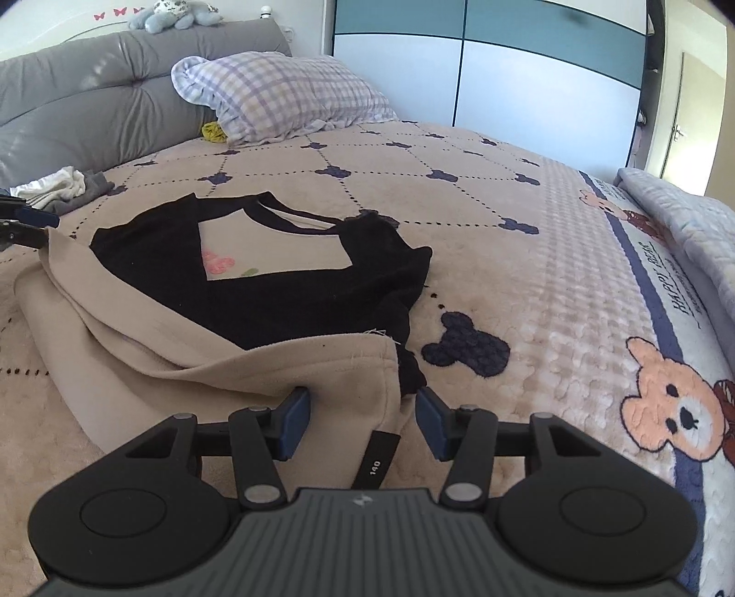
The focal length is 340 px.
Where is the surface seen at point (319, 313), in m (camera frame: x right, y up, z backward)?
(-0.027, -0.001, -0.220)

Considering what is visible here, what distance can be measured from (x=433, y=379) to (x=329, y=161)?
519mm

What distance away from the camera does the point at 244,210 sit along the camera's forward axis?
0.356 metres

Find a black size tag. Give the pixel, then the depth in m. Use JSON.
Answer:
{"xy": [377, 464], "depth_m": 0.127}

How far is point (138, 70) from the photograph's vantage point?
1.932 feet

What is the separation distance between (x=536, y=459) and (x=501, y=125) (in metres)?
1.651

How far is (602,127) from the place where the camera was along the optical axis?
3.502 feet

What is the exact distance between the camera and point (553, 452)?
65 millimetres

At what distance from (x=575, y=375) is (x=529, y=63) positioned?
155.9 centimetres

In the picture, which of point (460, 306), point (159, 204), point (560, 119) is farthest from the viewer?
point (560, 119)

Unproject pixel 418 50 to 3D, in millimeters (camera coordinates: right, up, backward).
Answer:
(275, 1269, -1290)

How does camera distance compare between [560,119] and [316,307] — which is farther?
[560,119]

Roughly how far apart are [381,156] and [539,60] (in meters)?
1.149

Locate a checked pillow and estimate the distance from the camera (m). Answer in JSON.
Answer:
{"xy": [285, 96], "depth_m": 0.728}

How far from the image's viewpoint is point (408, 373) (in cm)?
17.3

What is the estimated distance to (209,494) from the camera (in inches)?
2.05

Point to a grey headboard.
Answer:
(92, 101)

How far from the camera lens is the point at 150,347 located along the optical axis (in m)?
0.149

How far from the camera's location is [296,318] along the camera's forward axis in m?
0.215

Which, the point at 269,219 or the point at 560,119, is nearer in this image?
the point at 269,219
